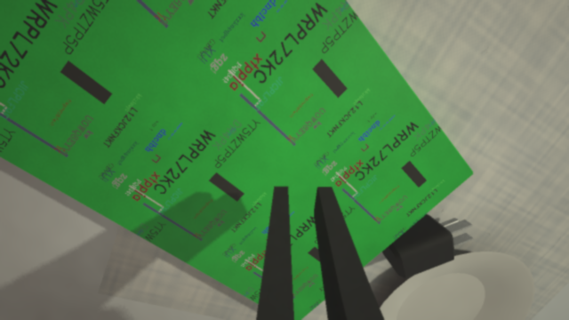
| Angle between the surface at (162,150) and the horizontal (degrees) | 0 |
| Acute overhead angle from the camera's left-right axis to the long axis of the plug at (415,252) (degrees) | 20 |
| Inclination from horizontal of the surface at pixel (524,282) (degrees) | 19 |
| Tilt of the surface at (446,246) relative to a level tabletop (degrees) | 1 |
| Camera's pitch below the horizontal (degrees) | 69 |
